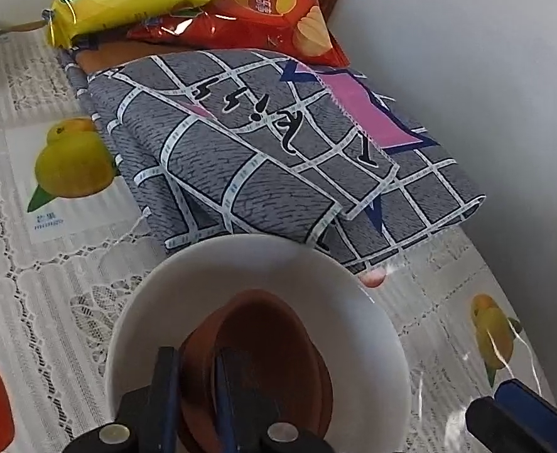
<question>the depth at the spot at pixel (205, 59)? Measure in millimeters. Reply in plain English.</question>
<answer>From the lens, the spot at pixel (205, 59) is about 259mm away.</answer>
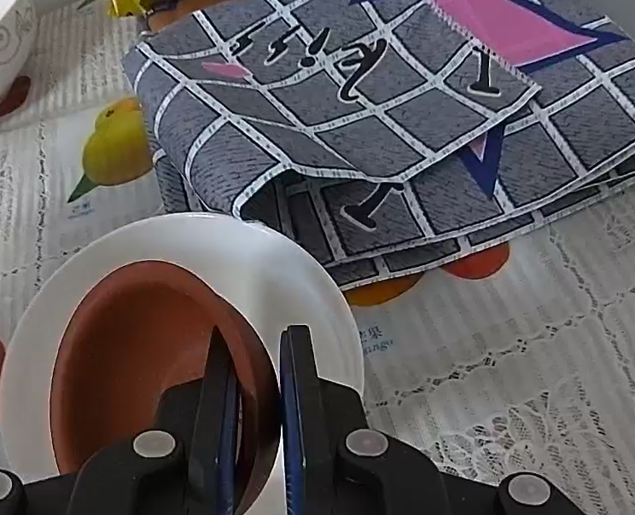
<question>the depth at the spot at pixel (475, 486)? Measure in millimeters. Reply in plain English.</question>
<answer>From the lens, the spot at pixel (475, 486) is about 80mm away.</answer>
